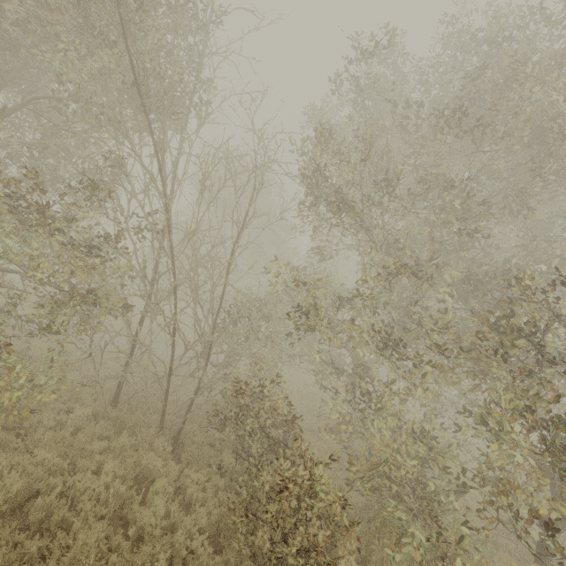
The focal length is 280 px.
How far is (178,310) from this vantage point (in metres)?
23.4

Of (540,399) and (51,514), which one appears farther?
(51,514)

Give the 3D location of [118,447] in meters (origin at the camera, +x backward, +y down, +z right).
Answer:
(-6.46, 3.75, -3.77)

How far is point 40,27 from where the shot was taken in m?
5.36

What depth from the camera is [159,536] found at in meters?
5.05

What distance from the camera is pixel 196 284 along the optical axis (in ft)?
26.0

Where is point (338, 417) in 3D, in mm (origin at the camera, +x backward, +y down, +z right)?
(-8086, 3853, 1579)

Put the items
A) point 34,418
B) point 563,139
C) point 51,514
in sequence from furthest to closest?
point 34,418, point 563,139, point 51,514

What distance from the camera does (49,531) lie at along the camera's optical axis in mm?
4738

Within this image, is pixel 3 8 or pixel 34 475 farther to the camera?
pixel 3 8

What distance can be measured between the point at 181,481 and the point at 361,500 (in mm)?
4973

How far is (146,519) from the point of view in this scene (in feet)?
16.5

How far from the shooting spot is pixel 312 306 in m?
5.81

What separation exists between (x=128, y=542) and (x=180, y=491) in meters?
1.74

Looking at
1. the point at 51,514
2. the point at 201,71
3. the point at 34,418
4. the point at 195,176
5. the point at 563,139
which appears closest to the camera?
the point at 51,514

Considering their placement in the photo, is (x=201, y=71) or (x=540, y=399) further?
(x=201, y=71)

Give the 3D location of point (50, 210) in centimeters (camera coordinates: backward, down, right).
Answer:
(-603, -154, -494)

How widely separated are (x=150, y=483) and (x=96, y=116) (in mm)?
8794

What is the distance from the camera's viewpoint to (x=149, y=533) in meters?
5.00

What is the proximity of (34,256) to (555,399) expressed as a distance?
8.85 metres

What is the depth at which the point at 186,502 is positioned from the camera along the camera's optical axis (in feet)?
20.5

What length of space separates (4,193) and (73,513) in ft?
18.7

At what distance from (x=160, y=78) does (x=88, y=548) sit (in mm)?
9715
